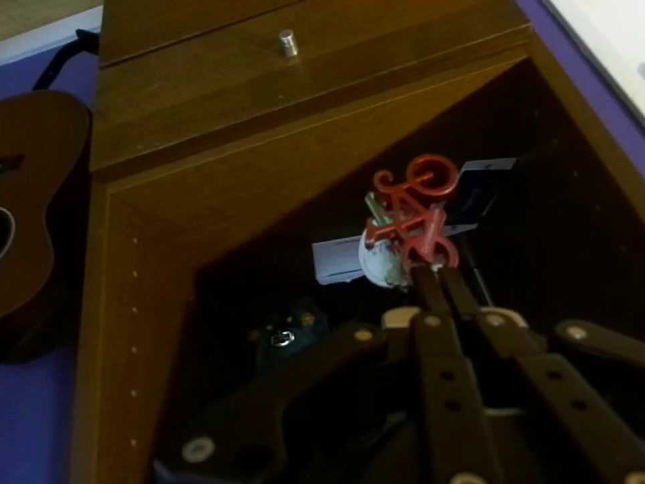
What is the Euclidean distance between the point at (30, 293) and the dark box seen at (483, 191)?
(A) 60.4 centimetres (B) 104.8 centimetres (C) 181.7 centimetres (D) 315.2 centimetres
A
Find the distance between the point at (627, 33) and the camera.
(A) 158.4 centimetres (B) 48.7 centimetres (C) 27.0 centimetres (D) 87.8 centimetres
D
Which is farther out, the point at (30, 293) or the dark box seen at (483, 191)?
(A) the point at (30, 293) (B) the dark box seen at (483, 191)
A
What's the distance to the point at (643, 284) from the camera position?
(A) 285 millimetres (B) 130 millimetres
A
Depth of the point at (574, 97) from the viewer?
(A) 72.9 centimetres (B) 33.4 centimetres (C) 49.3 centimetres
B
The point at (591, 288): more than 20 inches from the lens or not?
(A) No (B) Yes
A
